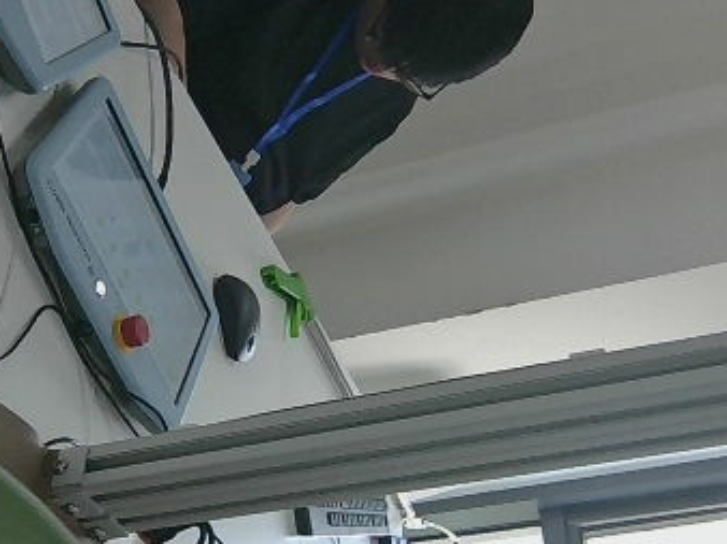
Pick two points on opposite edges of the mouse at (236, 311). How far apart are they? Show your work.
Actual size ≈ 9.9 cm
Edges: (236, 278), (236, 360)
Size in pixels = 360 - 278 = 82 px
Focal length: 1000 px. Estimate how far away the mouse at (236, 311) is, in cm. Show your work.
Distance from the camera = focal length · actual size / size in pixels = 1000 · 9.9 / 82 = 120.7 cm
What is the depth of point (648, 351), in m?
0.490
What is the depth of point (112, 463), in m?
0.585
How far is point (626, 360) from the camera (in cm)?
48.9
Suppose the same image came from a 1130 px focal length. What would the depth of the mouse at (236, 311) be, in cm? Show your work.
Distance from the camera = focal length · actual size / size in pixels = 1130 · 9.9 / 82 = 136.4 cm
